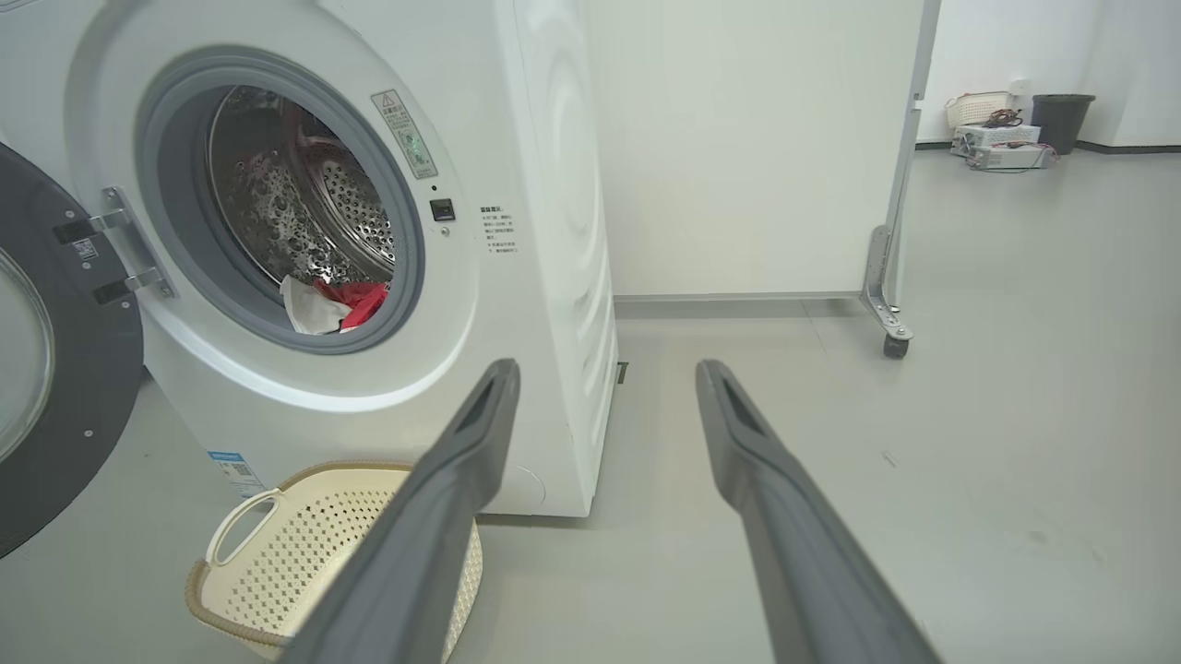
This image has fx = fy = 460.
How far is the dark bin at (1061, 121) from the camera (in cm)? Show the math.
Real size ≈ 27.3 cm
Endpoints: (1058, 153), (1064, 94)
Size in the image = √((1064 − 1058)² + (153 − 94)²) = 59 px
Depth = focal length × real size ÷ size in the image = 460 × 27.3 ÷ 59 = 212.8 cm
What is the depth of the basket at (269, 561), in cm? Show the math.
Real size ≈ 23.0 cm
Endpoints: (220, 631), (341, 462)
Size in the image = √((341 − 220)² + (631 − 462)²) = 208 px
Depth = focal length × real size ÷ size in the image = 460 × 23.0 ÷ 208 = 50.9 cm
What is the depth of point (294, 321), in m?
0.571
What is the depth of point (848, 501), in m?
0.667
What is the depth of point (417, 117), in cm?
39.8
